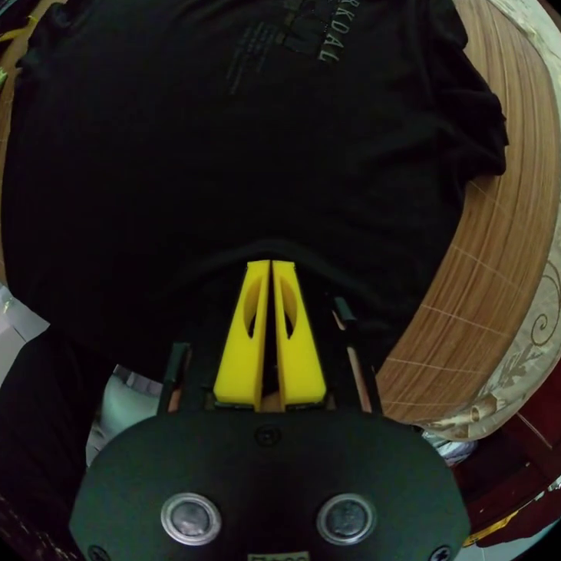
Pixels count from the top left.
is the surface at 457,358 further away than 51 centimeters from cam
no

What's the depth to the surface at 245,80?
~15.6 centimeters

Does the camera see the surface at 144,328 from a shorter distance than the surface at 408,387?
yes

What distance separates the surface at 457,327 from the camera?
~26.5 centimeters

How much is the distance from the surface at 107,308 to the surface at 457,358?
~56.1 centimeters

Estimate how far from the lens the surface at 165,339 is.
~24.8 centimeters

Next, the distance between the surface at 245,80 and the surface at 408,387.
~48.7 centimeters

